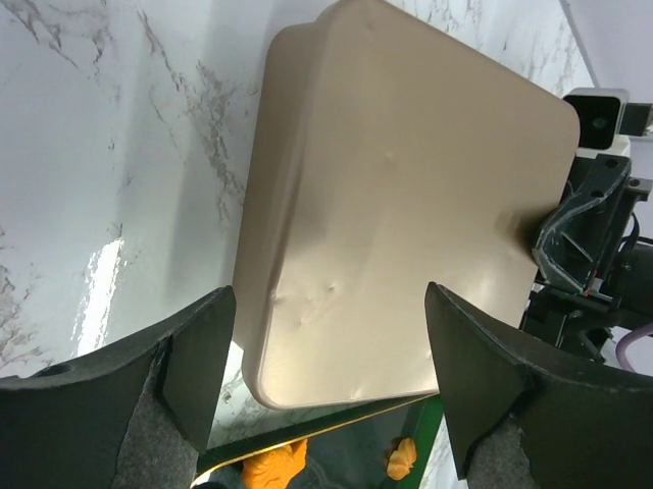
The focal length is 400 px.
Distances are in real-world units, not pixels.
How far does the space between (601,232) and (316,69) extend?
231 mm

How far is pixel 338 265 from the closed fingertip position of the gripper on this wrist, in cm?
3.1

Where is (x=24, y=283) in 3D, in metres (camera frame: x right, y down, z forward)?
(-0.119, 0.015, 0.154)

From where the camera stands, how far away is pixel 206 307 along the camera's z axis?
4.64 inches

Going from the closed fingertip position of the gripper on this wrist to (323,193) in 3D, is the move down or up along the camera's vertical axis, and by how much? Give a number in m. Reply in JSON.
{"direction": "up", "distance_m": 0.040}

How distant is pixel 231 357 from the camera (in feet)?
0.770

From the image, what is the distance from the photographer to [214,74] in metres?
0.184

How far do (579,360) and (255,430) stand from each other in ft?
0.769

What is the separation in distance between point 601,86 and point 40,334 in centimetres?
76.1

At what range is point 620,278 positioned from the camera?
1.072ft

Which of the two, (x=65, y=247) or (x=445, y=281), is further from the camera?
(x=445, y=281)

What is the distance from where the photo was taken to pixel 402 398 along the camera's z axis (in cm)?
36.8

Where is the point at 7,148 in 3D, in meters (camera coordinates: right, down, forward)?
(-0.114, -0.034, 0.139)

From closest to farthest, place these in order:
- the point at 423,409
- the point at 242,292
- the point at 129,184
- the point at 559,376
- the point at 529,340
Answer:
the point at 559,376, the point at 529,340, the point at 129,184, the point at 242,292, the point at 423,409

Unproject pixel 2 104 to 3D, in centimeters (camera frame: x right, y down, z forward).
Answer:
(-11.3, -4.8, 13.5)

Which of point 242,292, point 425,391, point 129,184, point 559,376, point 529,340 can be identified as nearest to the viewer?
point 559,376

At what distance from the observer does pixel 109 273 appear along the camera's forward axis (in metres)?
0.175

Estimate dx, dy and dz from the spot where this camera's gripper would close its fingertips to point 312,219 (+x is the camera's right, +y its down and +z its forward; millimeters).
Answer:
(-6, -29, 17)

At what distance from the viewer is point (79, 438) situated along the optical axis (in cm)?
6.1

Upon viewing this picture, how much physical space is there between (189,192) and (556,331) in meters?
0.328

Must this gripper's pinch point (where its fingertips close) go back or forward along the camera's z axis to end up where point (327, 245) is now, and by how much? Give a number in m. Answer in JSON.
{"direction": "forward", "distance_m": 0.024}

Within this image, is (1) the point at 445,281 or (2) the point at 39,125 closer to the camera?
(2) the point at 39,125

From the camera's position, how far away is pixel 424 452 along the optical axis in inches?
17.16

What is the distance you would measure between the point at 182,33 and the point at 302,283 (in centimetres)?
11.9

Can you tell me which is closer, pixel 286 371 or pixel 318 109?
pixel 318 109

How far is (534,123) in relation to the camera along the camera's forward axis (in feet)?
0.724

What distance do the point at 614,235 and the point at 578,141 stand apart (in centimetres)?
8.2
